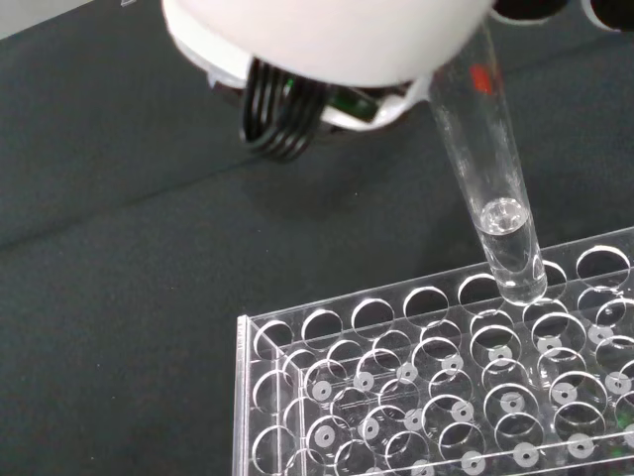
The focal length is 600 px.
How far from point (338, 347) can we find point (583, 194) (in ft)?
0.530

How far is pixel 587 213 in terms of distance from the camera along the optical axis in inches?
13.13

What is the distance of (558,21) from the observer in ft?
1.370

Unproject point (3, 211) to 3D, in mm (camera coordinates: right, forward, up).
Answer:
(-275, 531, 24)

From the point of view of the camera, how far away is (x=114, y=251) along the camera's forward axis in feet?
1.491

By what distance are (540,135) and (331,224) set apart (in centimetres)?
14.0

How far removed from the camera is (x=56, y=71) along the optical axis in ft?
2.064

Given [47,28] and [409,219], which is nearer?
[409,219]

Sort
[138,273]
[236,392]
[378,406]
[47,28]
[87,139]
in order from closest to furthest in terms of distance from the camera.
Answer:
[236,392]
[378,406]
[138,273]
[87,139]
[47,28]

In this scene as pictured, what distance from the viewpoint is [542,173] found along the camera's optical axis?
1.174 ft

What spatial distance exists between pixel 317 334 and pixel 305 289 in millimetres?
37

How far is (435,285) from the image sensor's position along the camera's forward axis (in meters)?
0.266

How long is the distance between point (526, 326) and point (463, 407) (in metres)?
0.050

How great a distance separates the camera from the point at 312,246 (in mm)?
390

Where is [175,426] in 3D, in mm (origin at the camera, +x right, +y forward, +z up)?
(-84, 355, -110)

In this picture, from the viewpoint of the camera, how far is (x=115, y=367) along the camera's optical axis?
39.4cm

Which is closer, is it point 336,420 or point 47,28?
point 336,420
